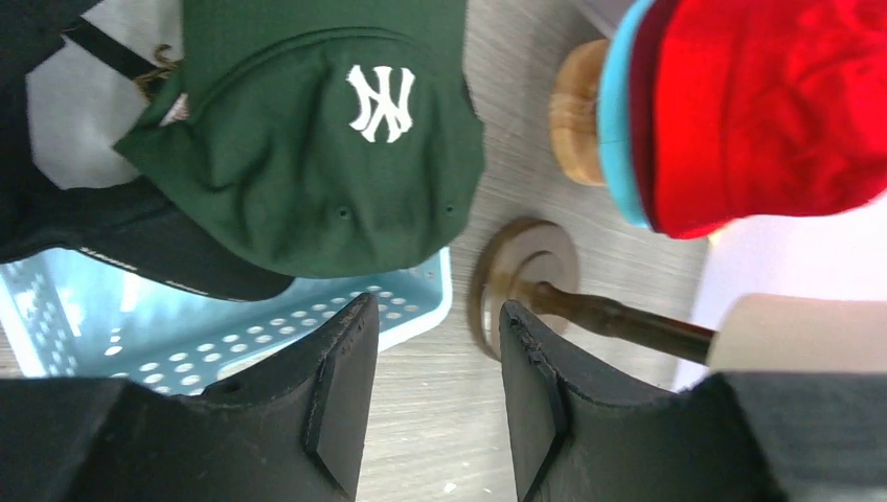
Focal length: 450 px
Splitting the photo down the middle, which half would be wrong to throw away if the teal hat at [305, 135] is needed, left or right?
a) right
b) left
b)
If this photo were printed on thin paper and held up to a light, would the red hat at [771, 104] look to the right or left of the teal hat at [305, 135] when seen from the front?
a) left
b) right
b)
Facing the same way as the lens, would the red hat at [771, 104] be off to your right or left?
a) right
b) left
a)
